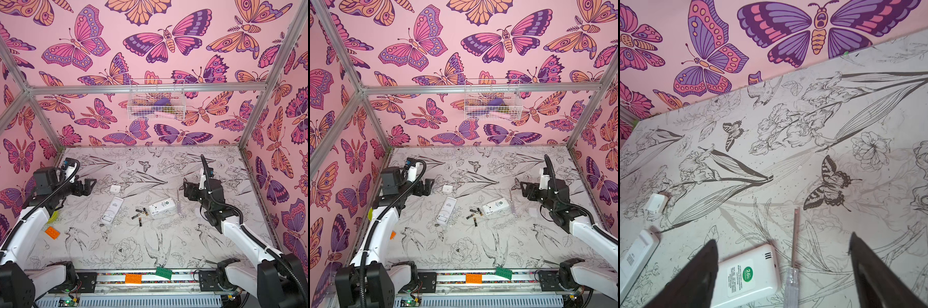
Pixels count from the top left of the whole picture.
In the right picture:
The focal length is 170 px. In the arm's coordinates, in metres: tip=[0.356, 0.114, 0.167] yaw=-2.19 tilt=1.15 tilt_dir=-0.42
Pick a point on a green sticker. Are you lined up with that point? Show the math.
Green sticker: at (749, 275)
Going straight down, the gripper lands at: (832, 270)
Offset right in the image ~ -0.107 m
Offset up in the image ~ -0.003 m
Image right, in the arm's axes = (cos(yaw), sin(yaw)) = (cos(-2.19), sin(-2.19)) = (-0.580, -0.814)
Image up, in the arm's axes = (-sin(yaw), cos(yaw)) = (0.814, -0.580)
Move = offset right * image right + offset up * image up = -0.107 * (-0.580, -0.814) + (-0.003) * (0.814, -0.580) = (0.060, 0.089) m
Target = tip + move = (0.356, 0.114) + (0.060, 0.089) = (0.416, 0.203) m
Length of the move = sqrt(0.060**2 + 0.089**2) = 0.107 m
Lined up (within 0.02 m)? 0.107 >= 0.02, so no
